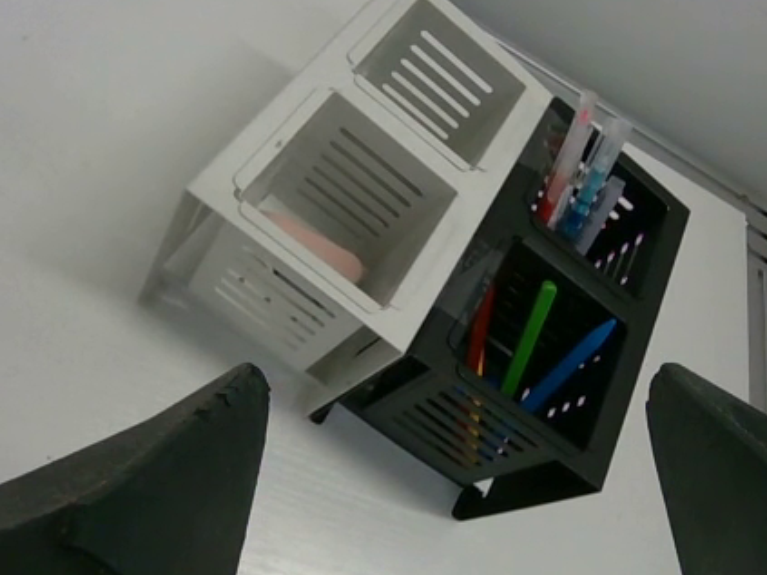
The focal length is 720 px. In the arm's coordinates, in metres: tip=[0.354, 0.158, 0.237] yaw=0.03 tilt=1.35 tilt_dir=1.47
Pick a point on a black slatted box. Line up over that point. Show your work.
Black slatted box: at (593, 454)
Where the gripper would land: (209, 524)
Gap right in the image ≈ 0.147 m
Gap up in the image ≈ 0.026 m
Image right, in the arm's axes = (cos(yaw), sin(yaw)) = (cos(0.03), sin(0.03)) = (1.000, 0.030)
Image up, in the arm's axes = (-sin(yaw), cos(yaw)) = (-0.030, 1.000)
Move = gap right * image right + gap up * image up = 0.147 * (1.000, 0.030) + 0.026 * (-0.030, 1.000) = (0.146, 0.030) m
New position = tip + move = (0.354, 0.158) + (0.146, 0.030) = (0.500, 0.188) m
Distance to move = sqrt(0.146^2 + 0.030^2) = 0.149 m
Lined up before the move (within 0.02 m)? 0.149 >= 0.02, so no
